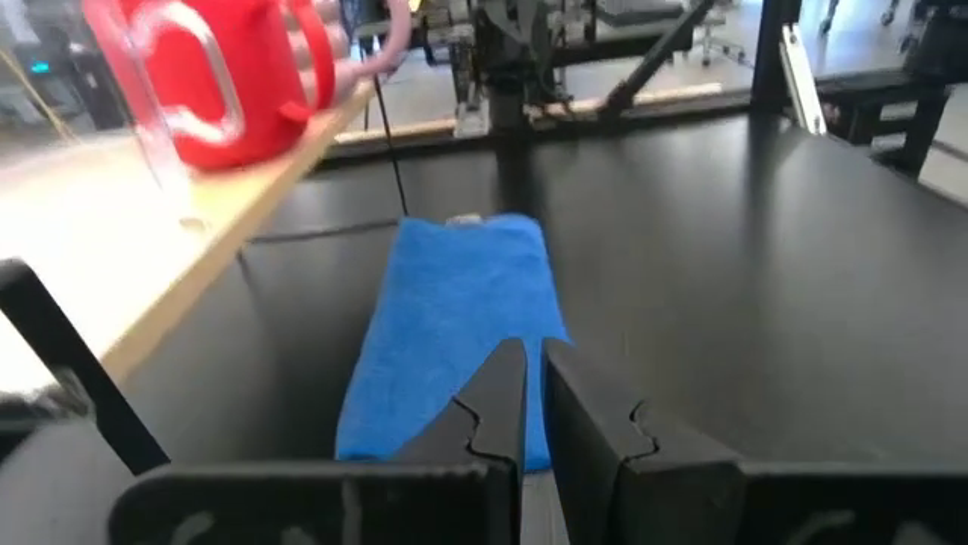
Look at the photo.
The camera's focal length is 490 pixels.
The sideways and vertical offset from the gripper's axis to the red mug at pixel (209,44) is 10.6 cm to the left and 7.4 cm up.
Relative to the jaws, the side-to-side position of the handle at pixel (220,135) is 11.0 cm to the left.
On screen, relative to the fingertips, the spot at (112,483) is lower.
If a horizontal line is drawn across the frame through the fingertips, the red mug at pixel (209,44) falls above it.
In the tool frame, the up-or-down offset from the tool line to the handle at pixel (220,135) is 4.3 cm up.
